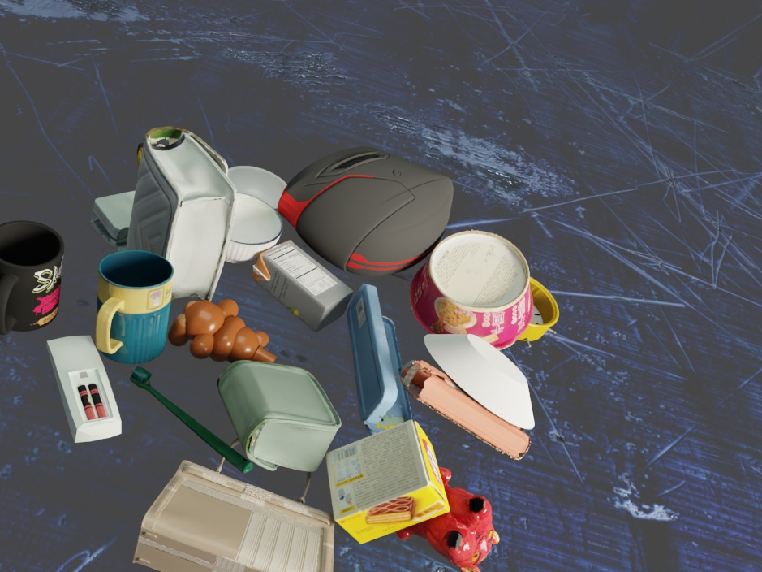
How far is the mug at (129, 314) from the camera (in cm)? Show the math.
Opposite edges: (136, 250), (130, 364)
True size: about 12.9 cm
Size in pixels = sqrt((136 - 130)^2 + (364 - 250)^2) = 114 px
Focal length: about 740 px
Depth = focal length * true size / size in pixels = 740 * 12.9 / 114 = 83.7 cm
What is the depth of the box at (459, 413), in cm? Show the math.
Opposite edges: (402, 367), (527, 451)
True size: about 18.2 cm
Size in pixels = sqrt((527 - 402)^2 + (451 - 367)^2) = 151 px
Depth = focal length * true size / size in pixels = 740 * 18.2 / 151 = 89.2 cm
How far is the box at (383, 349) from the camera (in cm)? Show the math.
Opposite edges: (361, 285), (389, 427)
True size: about 18.2 cm
Size in pixels = sqrt((389 - 361)^2 + (427 - 285)^2) = 145 px
Depth = focal length * true size / size in pixels = 740 * 18.2 / 145 = 92.9 cm
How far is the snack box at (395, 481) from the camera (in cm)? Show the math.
Opposite edges: (331, 501), (437, 462)
True size: about 11.7 cm
Size in pixels = sqrt((437 - 331)^2 + (501 - 462)^2) = 113 px
Depth = focal length * true size / size in pixels = 740 * 11.7 / 113 = 76.6 cm
